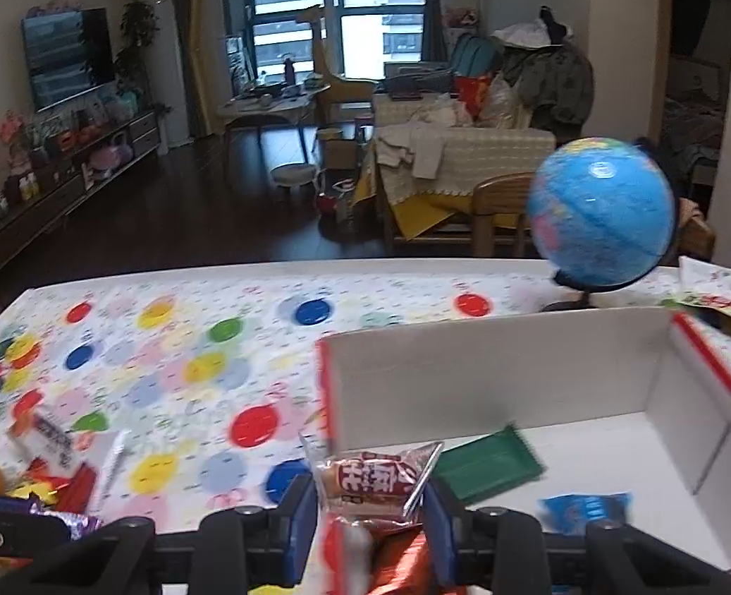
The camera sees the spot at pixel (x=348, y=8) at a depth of 14.1 feet.
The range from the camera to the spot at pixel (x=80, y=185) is 10.0 feet.
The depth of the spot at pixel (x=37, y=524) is 0.4 feet.
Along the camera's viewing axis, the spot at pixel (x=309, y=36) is 14.5 feet out.
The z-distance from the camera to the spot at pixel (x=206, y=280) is 2.2 feet.
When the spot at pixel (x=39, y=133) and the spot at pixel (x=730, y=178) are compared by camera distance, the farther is the spot at pixel (x=39, y=133).
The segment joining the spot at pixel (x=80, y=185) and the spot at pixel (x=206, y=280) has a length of 9.9 feet.
